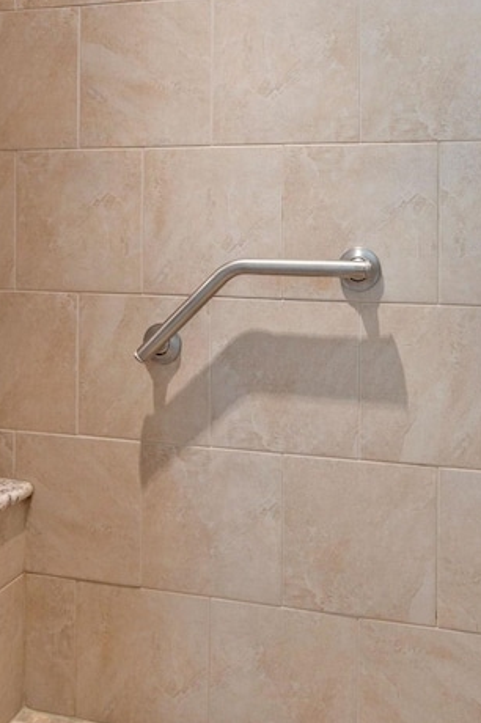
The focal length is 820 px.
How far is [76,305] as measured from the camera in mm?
1708

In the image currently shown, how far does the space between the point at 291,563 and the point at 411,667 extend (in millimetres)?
283

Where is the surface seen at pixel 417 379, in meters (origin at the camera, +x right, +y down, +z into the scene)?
(0.32, 0.03, 1.47)

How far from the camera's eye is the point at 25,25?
1.67 metres

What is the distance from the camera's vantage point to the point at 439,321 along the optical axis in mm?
1440

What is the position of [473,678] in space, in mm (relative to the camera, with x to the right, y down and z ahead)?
(423, 562, 1510)

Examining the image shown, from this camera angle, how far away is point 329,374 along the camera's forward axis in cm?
153

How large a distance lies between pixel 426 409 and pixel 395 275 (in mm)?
248

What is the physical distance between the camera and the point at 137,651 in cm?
176

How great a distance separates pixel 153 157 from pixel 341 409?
2.01ft

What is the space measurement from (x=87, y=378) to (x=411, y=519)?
2.31 feet

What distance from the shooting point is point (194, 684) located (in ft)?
5.63

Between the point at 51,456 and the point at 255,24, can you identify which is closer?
the point at 255,24

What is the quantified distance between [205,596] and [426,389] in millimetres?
610

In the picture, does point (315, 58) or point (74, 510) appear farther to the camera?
point (74, 510)

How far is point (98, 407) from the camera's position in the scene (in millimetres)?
1720

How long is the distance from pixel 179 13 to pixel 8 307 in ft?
2.31

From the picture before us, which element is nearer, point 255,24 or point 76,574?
point 255,24

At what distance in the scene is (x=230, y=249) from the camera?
1.56m

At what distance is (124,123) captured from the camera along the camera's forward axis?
1610 mm

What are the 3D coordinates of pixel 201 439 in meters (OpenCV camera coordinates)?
(-0.07, 0.15, 1.64)
